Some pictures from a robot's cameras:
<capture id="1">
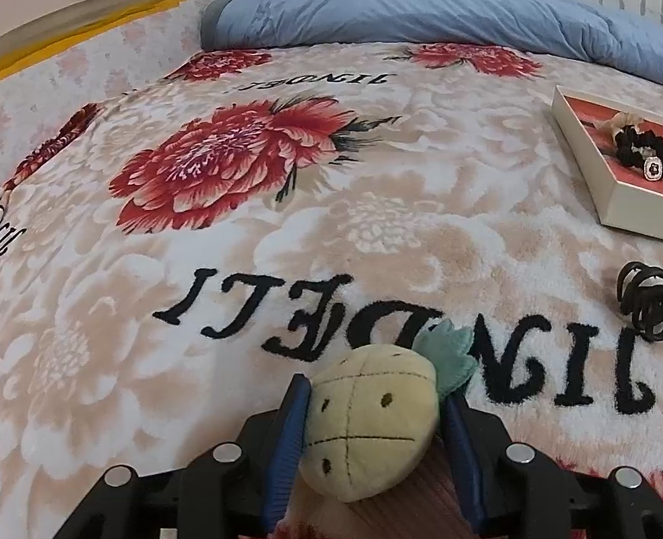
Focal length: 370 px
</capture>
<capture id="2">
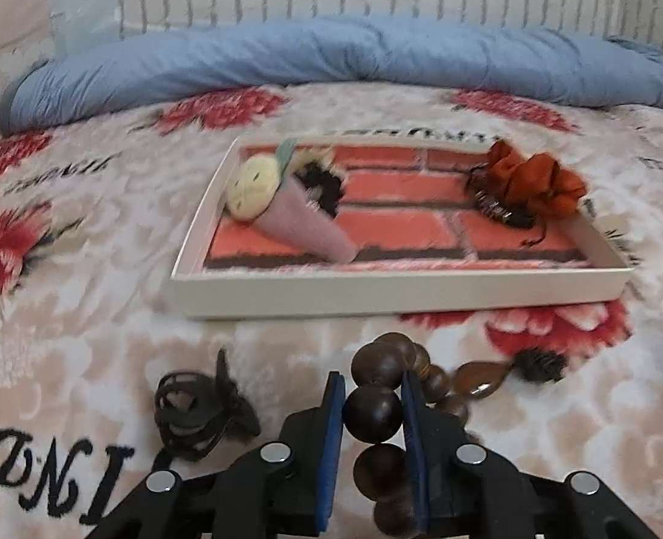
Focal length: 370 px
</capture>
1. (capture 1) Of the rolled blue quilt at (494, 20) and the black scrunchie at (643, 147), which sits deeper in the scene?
the rolled blue quilt
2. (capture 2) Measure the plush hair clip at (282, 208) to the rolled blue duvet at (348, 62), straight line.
59.3 centimeters
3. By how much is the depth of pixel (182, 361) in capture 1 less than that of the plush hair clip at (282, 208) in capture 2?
11.1 centimeters
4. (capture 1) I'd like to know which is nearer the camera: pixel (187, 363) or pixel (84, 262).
pixel (187, 363)
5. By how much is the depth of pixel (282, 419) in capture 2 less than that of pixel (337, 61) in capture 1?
43.3 centimeters
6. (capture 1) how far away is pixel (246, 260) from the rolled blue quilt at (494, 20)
76.3 centimeters
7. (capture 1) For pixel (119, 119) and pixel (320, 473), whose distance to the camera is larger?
pixel (119, 119)
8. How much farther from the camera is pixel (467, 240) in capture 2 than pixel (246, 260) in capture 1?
6.8 centimeters
